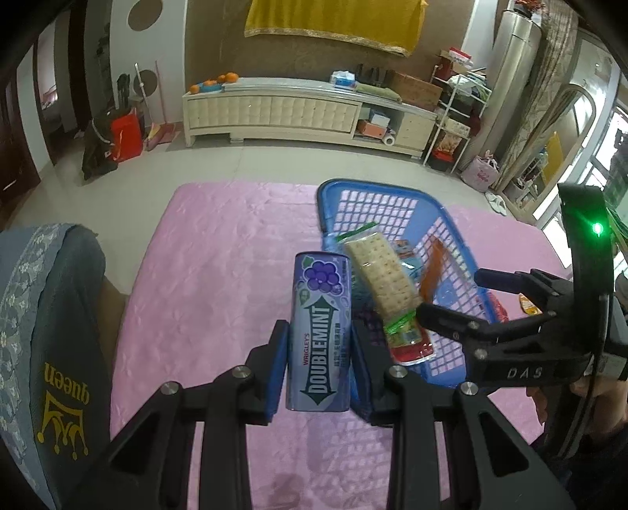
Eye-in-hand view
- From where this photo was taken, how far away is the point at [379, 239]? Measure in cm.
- Looks like 30.0 centimetres.
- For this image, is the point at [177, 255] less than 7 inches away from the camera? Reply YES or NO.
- NO
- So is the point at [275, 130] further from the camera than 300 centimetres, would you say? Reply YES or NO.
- NO
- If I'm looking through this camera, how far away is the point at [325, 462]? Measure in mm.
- Depth: 197 millimetres.
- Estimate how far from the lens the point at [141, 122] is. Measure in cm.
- About 115.2 centimetres from the camera.
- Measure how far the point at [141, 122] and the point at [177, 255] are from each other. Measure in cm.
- That's roughly 166.6 centimetres.
